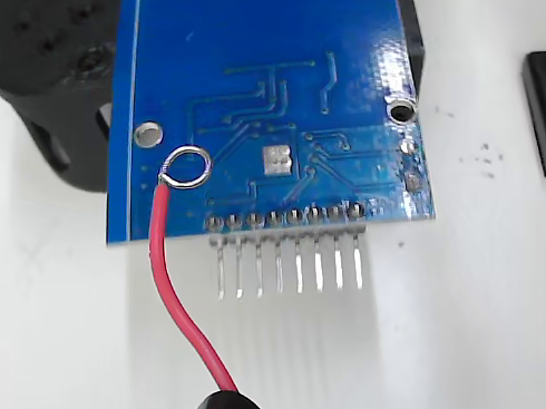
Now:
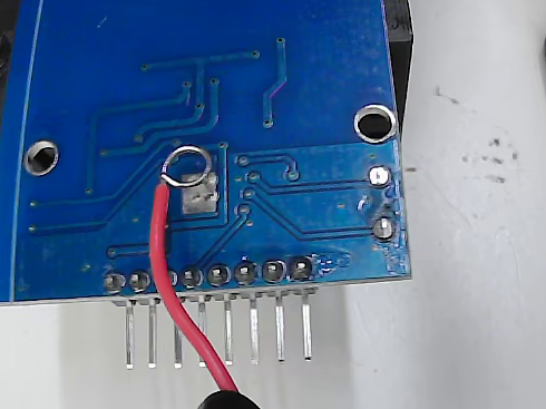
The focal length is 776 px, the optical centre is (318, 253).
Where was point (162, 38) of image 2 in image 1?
[240, 49]
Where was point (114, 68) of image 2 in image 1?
[204, 70]
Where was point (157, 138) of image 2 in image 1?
[242, 121]
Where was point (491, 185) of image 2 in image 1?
[483, 180]
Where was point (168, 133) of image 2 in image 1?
[250, 117]
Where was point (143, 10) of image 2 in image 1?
[223, 29]
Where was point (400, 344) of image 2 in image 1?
[415, 304]
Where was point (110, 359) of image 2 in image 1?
[173, 323]
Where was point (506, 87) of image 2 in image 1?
[492, 103]
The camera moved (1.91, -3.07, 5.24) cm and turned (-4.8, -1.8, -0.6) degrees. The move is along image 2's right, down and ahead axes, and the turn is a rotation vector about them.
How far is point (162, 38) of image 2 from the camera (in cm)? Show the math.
In image 1: (240, 49)
Lens distortion: too large to triangulate
Depth: about 16.1 cm
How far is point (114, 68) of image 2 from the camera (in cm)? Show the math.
In image 1: (204, 70)
Lens distortion: too large to triangulate
Depth: about 16.0 cm
